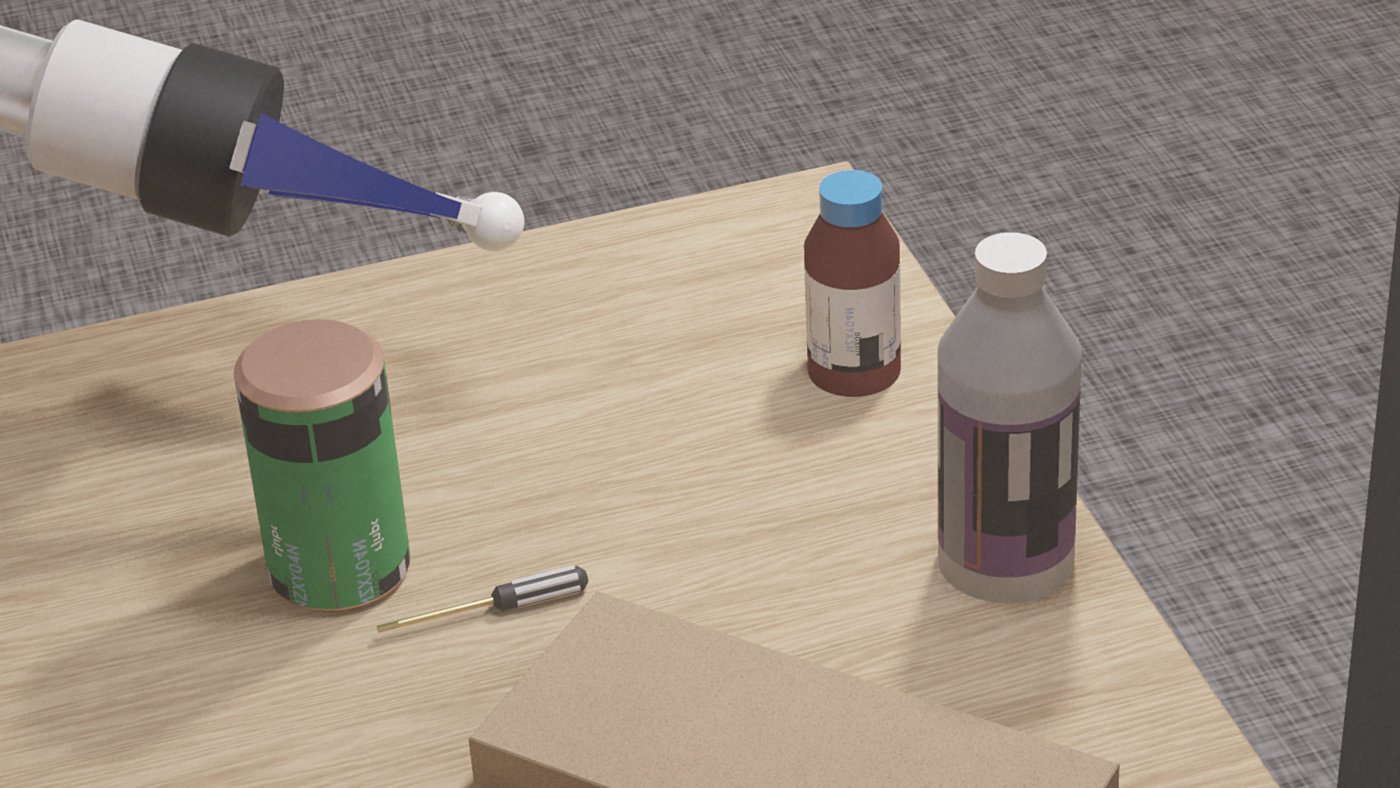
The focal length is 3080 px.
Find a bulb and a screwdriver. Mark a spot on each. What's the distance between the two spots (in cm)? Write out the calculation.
Bulb: pixel (494, 222), depth ≈ 142.2 cm
Screwdriver: pixel (512, 595), depth ≈ 138.9 cm
Gap across the image ≈ 17.0 cm
Depth gap = 142.2 - 138.9 = 3.3 cm
Straight-line distance = √(gap across the image² + depth gap²) = √(17.0² + 3.3²) = 17.3 cm
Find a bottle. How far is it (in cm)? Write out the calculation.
Location: (852, 289)
Edges: (850, 170), (854, 396)
Size in pixels = √((854 - 850)² + (396 - 170)²) = 226 px
Real size ≈ 11.4 cm
Depth = focal length × real size / size in pixels = 3080 × 11.4 / 226 = 155.4 cm
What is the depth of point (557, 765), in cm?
127.5
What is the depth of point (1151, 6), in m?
3.063
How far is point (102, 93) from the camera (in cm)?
141.1
